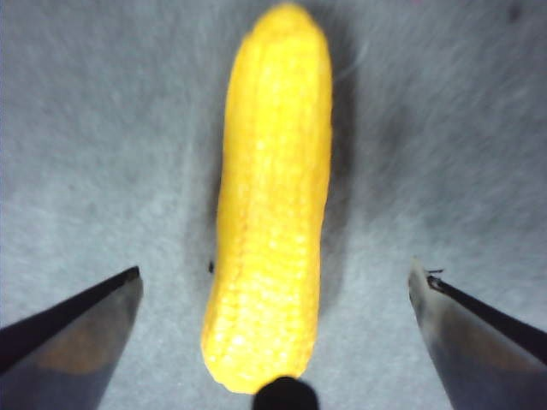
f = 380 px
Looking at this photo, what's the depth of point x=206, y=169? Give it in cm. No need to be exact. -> 16
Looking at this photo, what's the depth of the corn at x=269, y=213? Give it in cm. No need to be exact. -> 13
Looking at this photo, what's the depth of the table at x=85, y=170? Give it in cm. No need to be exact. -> 17
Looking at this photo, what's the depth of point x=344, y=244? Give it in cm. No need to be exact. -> 16
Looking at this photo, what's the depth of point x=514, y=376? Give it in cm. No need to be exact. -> 8
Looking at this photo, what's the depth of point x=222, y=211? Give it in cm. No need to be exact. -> 14
